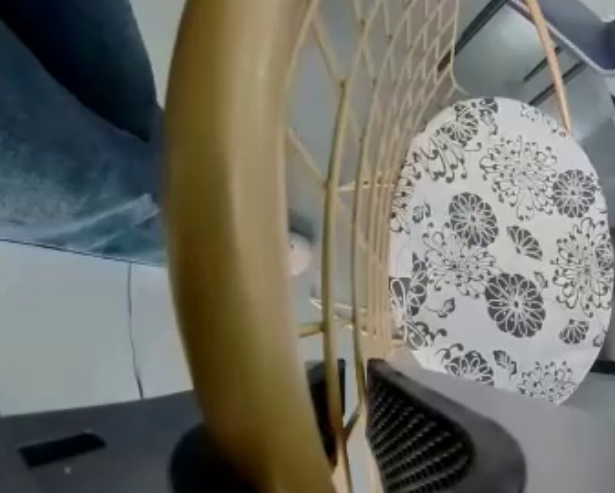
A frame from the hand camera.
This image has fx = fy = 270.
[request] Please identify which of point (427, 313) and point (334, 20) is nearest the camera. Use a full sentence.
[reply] Comparing how far point (427, 313) and point (334, 20) are from the camera, the nearer is point (427, 313).
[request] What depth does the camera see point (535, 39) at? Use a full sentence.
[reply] Point (535, 39) appears at a camera distance of 33.0 inches.
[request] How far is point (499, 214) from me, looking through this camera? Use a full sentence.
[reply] The camera is separated from point (499, 214) by 12.2 inches.
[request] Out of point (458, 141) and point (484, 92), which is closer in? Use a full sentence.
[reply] From the camera's viewpoint, the closer of point (458, 141) and point (484, 92) is point (458, 141).
